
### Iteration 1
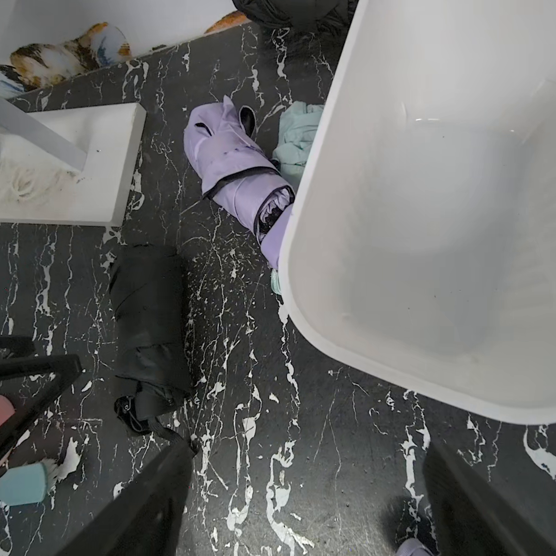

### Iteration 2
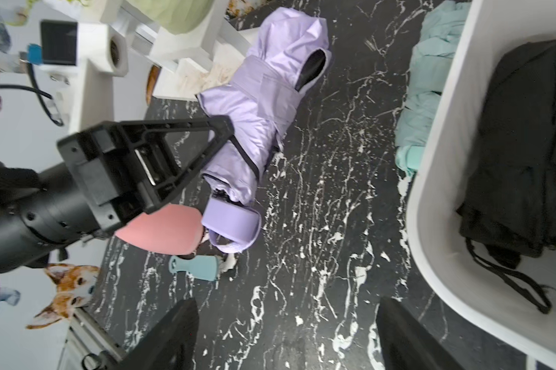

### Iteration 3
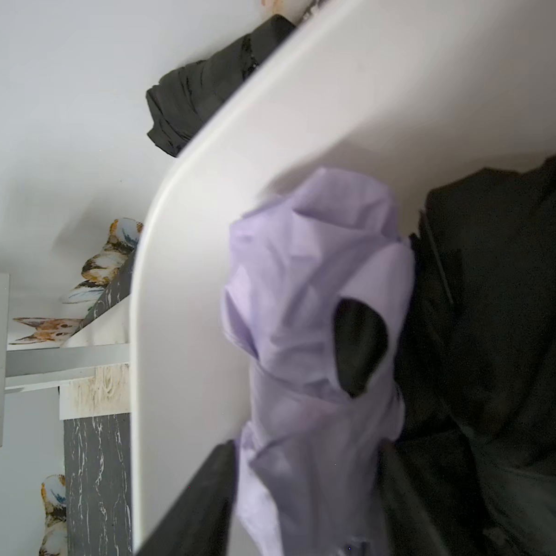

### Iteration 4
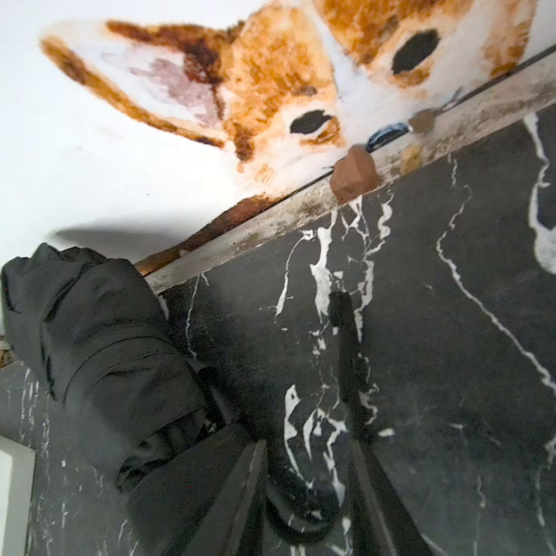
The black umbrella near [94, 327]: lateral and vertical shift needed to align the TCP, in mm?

103 mm to the left, 4 mm up

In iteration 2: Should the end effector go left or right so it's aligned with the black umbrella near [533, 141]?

right

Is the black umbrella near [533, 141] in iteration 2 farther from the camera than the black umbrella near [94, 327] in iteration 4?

yes

